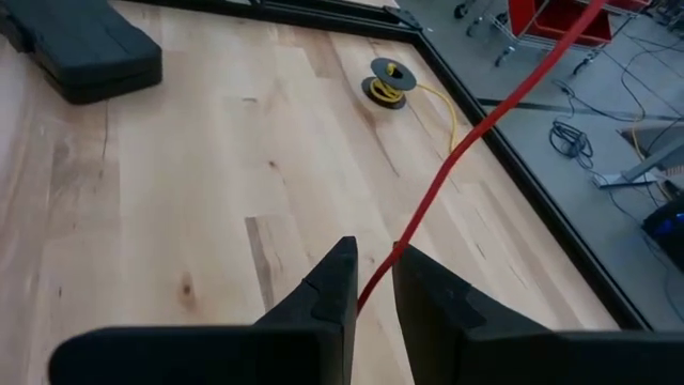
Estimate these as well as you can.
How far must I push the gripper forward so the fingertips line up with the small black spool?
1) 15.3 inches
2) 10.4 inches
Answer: 1) 15.3 inches
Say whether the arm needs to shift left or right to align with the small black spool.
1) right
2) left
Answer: 1) right
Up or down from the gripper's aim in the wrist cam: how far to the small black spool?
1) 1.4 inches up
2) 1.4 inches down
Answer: 1) 1.4 inches up
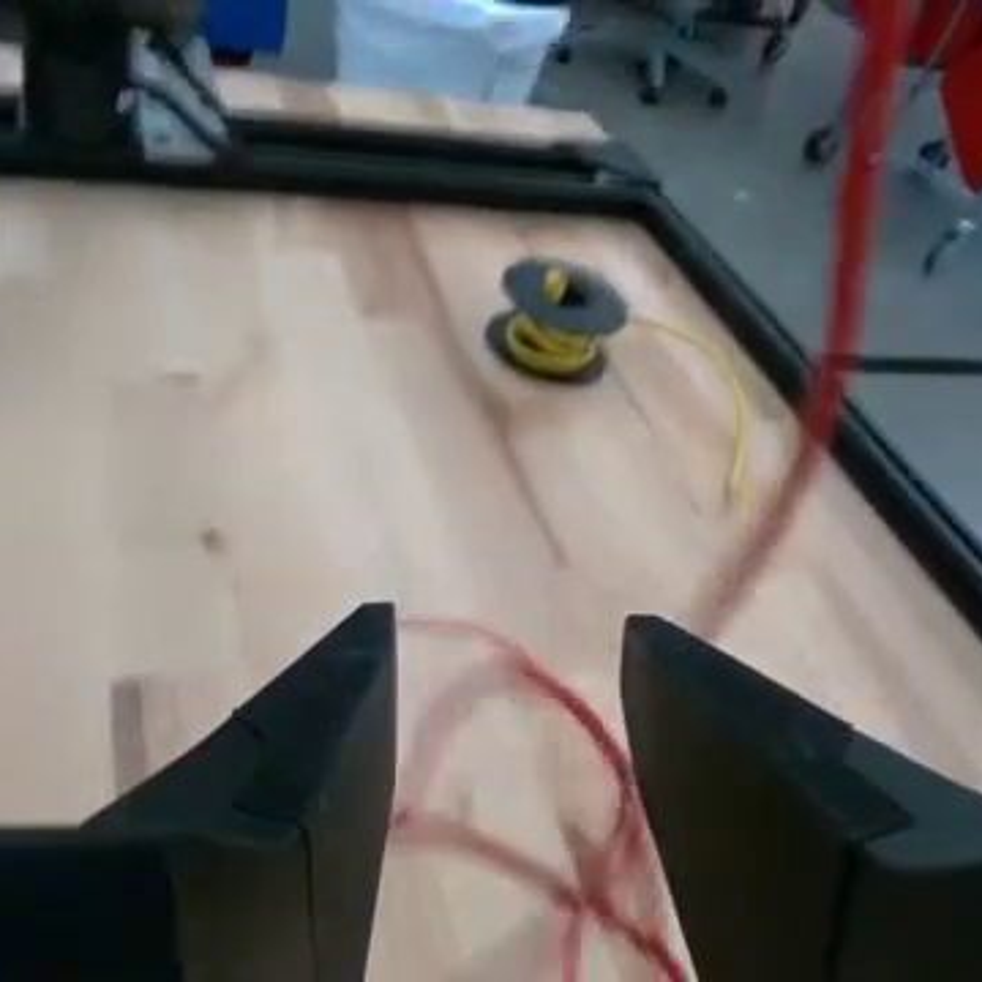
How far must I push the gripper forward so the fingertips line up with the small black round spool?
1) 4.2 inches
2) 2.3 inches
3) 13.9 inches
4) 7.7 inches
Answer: 3) 13.9 inches
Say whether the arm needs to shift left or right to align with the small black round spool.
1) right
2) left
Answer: 1) right
